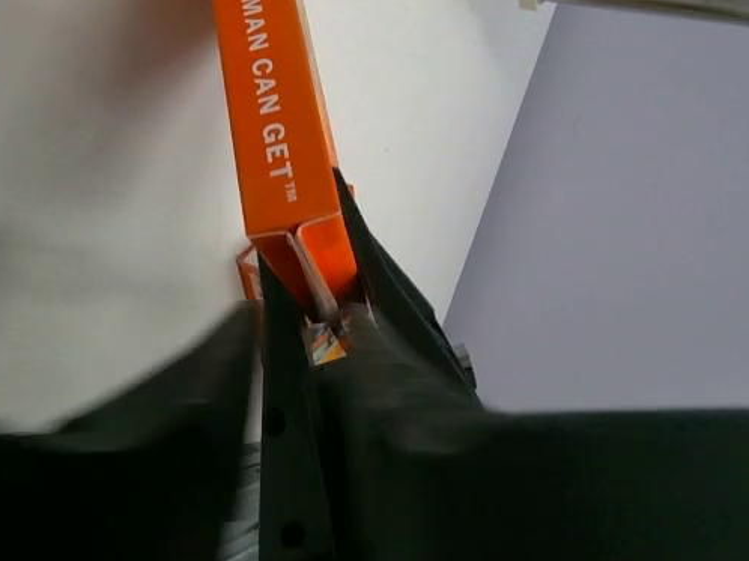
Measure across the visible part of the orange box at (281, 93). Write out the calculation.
Actual size ~ 2.6 cm
Edge pixels: (228, 103), (319, 87)
Size in the image = sqrt((319 - 228)**2 + (103 - 87)**2) = 92 px
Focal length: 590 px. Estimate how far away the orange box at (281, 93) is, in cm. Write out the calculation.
Distance from the camera = focal length * actual size / size in the image = 590 * 2.6 / 92 = 16.7 cm
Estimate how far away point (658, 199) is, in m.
0.77
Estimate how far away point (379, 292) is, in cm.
18.2
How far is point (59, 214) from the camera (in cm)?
23.9
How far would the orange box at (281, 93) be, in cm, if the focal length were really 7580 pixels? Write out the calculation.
Distance from the camera = focal length * actual size / size in the image = 7580 * 2.6 / 92 = 214.2 cm
